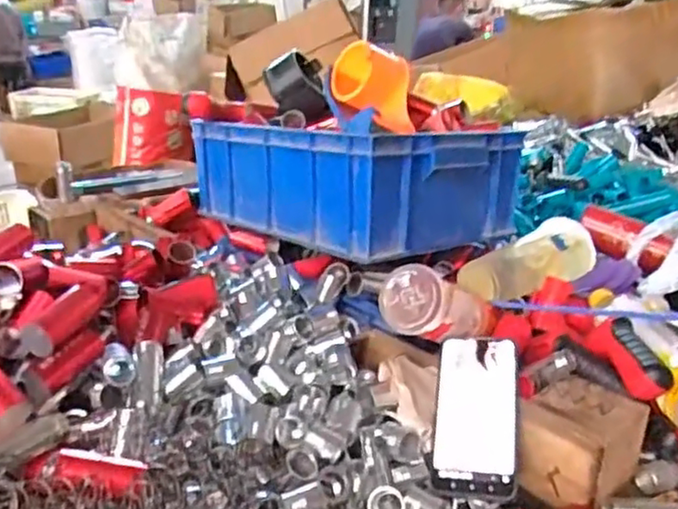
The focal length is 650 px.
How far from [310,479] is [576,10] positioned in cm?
192.5

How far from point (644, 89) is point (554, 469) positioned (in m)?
1.67

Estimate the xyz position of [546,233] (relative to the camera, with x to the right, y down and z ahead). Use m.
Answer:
(0.261, -0.027, 0.822)

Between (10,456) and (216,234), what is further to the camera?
(216,234)

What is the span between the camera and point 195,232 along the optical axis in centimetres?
102.7

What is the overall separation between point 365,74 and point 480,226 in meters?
0.25

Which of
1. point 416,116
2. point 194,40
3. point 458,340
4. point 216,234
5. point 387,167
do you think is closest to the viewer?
point 458,340

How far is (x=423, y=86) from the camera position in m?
2.79

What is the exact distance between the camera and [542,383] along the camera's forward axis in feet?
2.16

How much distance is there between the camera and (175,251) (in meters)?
0.74

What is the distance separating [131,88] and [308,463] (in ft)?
7.97

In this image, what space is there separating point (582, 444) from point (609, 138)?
1131mm

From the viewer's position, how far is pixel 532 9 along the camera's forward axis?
219.0 cm

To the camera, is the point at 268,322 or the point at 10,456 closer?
the point at 10,456

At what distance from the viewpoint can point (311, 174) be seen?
77.9cm

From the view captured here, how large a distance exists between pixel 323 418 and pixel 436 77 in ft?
7.82

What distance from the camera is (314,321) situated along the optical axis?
2.267 ft

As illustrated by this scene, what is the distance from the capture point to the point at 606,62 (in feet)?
6.11

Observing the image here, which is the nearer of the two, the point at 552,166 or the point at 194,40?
the point at 552,166

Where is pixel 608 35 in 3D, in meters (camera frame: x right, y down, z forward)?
(0.804, -0.653, 1.950)

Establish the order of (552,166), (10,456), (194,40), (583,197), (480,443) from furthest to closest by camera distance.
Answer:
(194,40), (552,166), (583,197), (480,443), (10,456)

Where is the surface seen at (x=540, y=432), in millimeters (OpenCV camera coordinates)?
(186, 164, 603)

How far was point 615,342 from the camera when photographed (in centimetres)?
66.3
